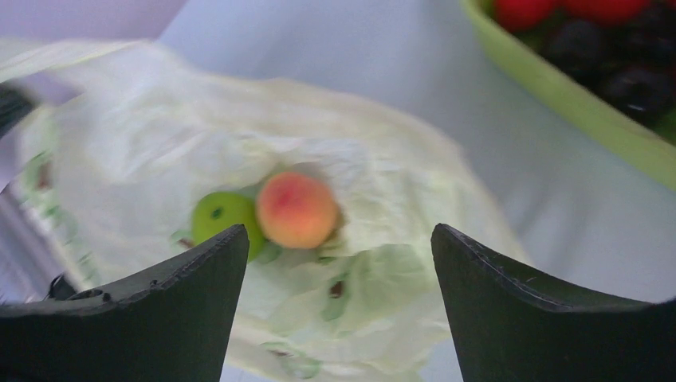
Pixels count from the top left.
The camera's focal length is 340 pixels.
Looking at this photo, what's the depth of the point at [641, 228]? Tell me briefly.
I'd say 30.3cm.
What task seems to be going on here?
The gripper seems to be moving fruit into or out of a bag.
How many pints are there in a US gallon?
8 pints
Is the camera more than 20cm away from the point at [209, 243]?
no
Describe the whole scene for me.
Two dark gripper fingers reach toward an open, crinkled whitish bag that holds a green round fruit and an orange-pink one. The bag lies on a pale surface and has green and red printed patches. In the upper right corner is part of a green container with red and dark items inside.
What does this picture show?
It shows a gripper's view of an open, crumpled bag with two round fruits in it, next to a green container of red and dark items.
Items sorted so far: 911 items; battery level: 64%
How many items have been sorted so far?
911 items
